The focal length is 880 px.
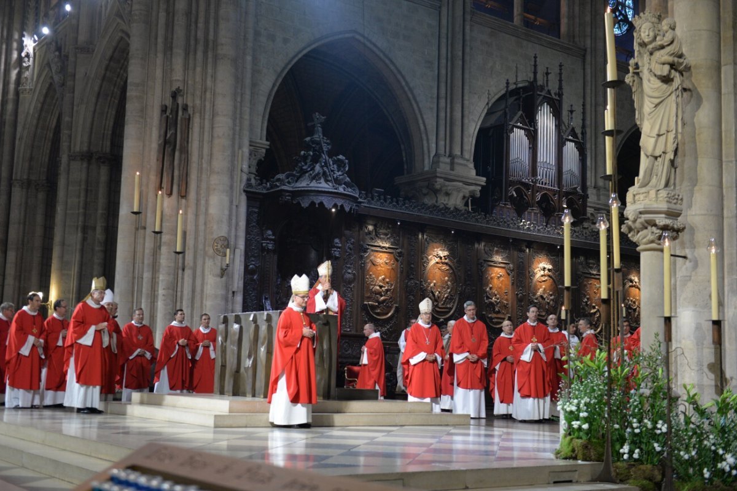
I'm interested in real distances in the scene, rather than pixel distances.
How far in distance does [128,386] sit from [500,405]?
6.41 m

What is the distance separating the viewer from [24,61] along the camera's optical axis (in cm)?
2911

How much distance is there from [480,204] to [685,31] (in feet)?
47.8

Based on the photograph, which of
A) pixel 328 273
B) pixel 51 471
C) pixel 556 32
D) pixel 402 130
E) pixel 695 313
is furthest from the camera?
pixel 556 32

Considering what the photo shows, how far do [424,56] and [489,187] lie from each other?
375 cm

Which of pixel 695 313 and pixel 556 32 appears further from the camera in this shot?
pixel 556 32

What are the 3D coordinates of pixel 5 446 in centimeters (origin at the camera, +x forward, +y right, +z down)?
(811, -336, 186)

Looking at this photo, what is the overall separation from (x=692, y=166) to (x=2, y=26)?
26680 mm

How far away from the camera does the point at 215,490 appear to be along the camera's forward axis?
2.40 m

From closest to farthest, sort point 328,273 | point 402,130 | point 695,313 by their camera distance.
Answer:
1. point 695,313
2. point 328,273
3. point 402,130

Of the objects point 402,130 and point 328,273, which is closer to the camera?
point 328,273

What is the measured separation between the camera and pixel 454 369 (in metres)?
15.2

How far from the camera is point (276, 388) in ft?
31.9

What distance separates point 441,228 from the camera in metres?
20.0

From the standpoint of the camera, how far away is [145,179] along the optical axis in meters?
17.5

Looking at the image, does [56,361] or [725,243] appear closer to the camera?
[725,243]

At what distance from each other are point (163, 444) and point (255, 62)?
17.3 metres

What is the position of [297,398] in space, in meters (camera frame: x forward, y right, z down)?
(9.59, -0.78, 1.67)

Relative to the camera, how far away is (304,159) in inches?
717

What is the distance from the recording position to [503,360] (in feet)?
49.8

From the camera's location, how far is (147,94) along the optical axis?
17.8 m

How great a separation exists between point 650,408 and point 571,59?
19.6 m

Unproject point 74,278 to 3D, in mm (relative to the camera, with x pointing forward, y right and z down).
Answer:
(22875, -7690, 850)
